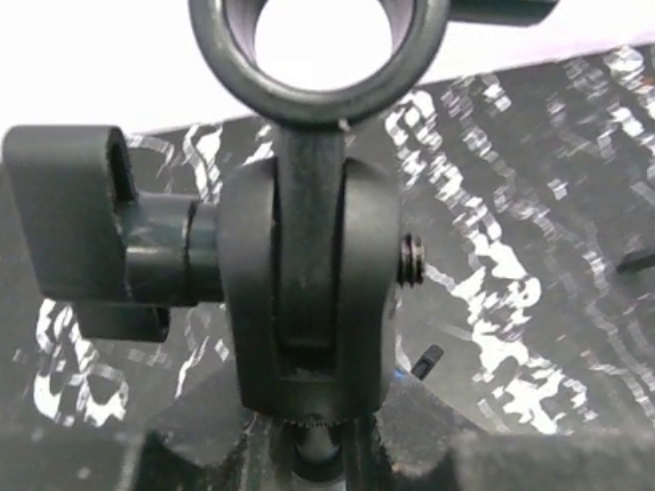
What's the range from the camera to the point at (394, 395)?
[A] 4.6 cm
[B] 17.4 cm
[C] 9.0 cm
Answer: [C]
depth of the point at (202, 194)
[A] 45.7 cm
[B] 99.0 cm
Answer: [A]
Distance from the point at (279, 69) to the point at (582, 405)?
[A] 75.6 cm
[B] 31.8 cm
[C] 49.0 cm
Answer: [B]
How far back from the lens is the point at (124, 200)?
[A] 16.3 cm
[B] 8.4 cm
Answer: [B]
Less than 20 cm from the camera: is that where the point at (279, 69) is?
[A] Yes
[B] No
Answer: [B]
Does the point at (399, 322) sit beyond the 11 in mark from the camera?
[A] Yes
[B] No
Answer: [A]
